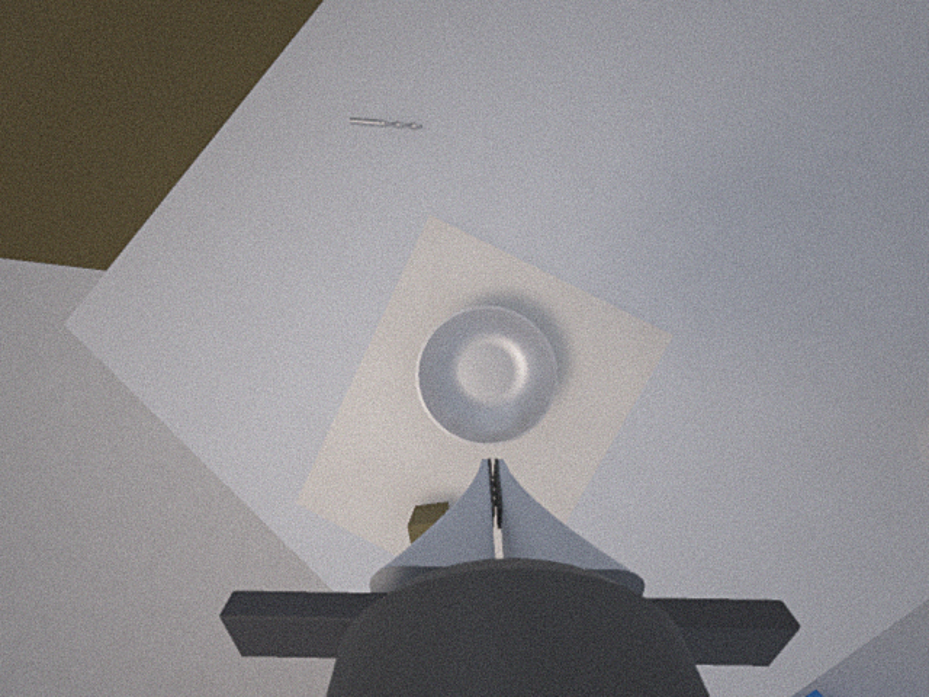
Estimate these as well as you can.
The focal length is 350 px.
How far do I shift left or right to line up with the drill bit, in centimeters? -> 9.6 cm left to line up with the drill bit.
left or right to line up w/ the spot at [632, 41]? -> Confirmed: right.
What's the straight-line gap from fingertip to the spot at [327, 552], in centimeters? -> The fingertips are 38.3 cm from the spot at [327, 552].
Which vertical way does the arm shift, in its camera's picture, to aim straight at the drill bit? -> Should be up.
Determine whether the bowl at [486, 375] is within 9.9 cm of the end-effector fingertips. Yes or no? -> No
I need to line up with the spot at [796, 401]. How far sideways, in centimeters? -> 32.6 cm right or so.
